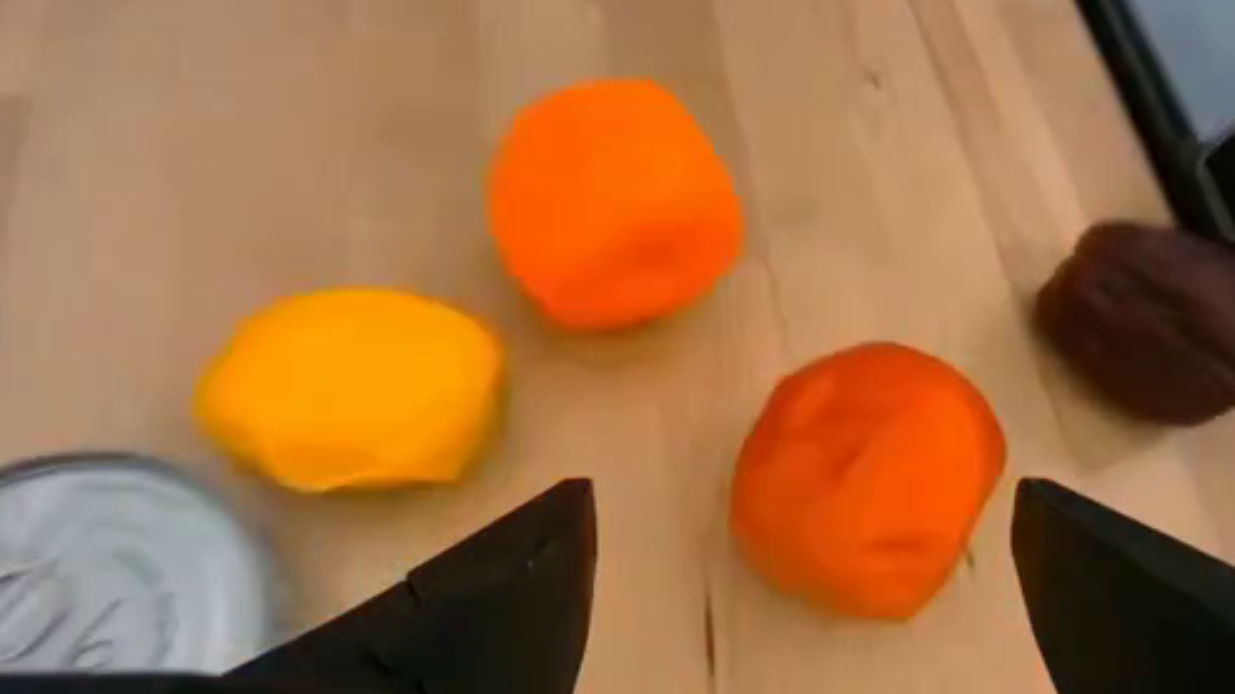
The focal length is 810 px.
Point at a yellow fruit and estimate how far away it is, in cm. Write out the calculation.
Position in the image: (349, 382)
Edge pixels: (348, 289), (348, 487)
Size in the image = 487 - 289 = 198 px
True size: about 5.1 cm
Distance = focal length * true size / size in the image = 810 * 5.1 / 198 = 20.9 cm
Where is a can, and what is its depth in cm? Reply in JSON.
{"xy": [88, 562], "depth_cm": 18.1}
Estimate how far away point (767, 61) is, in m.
0.341
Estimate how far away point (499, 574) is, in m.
0.077
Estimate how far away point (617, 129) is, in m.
0.225
